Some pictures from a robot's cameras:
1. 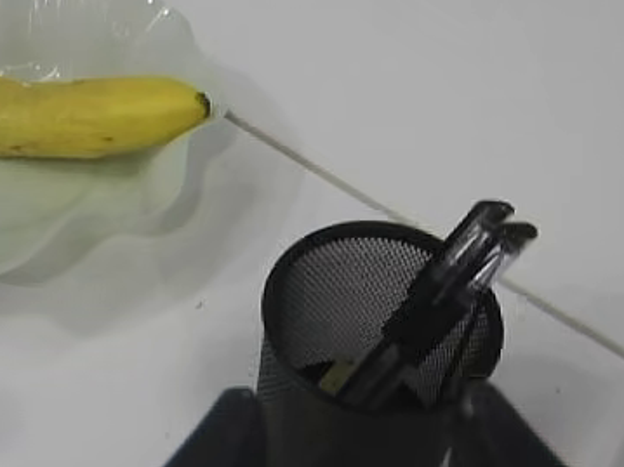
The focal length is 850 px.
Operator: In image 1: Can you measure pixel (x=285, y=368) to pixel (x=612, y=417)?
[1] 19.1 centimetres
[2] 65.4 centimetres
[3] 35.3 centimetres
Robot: [1]
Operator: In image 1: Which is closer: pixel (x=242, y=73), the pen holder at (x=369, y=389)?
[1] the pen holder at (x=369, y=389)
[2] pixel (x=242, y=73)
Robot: [1]
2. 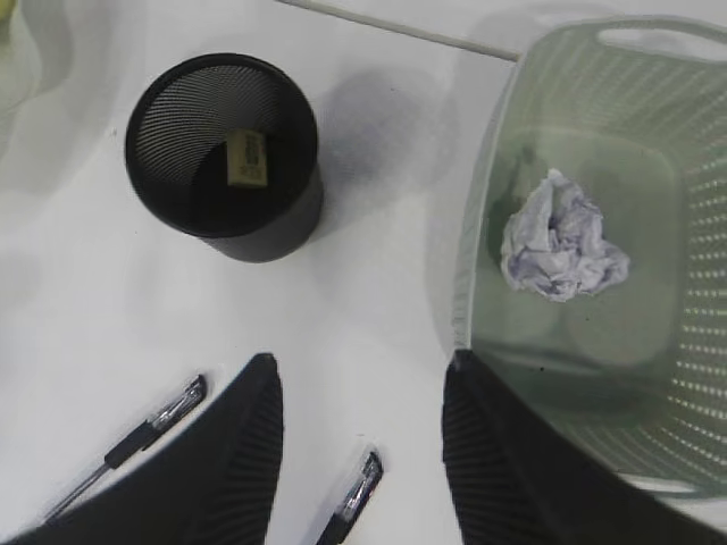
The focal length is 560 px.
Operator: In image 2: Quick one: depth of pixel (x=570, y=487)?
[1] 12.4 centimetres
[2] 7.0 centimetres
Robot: [2]
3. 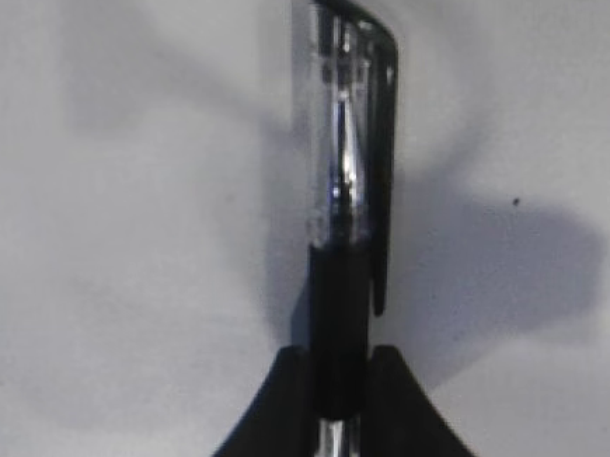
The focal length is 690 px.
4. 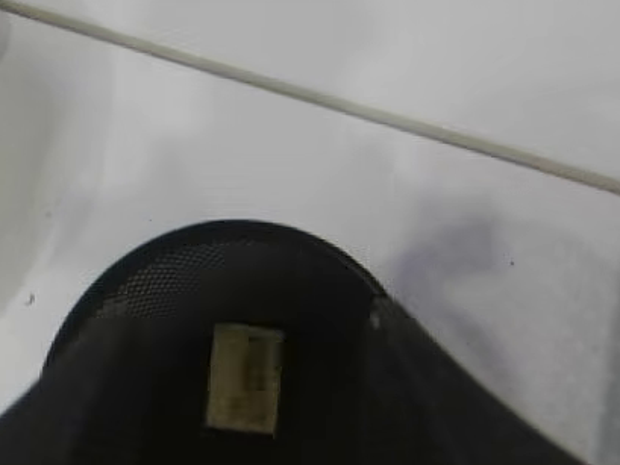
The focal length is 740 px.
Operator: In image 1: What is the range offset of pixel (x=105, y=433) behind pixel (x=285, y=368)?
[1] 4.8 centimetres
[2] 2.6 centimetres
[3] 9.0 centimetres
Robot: [3]
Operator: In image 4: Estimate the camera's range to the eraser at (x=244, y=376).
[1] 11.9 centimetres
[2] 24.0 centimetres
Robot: [2]
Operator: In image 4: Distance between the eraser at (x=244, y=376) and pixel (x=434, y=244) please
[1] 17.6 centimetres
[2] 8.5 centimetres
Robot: [2]
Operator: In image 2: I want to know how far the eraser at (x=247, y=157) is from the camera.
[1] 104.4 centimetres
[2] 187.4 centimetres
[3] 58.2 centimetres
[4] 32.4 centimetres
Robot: [4]
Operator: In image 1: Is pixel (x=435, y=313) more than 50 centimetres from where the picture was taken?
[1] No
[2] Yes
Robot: [1]
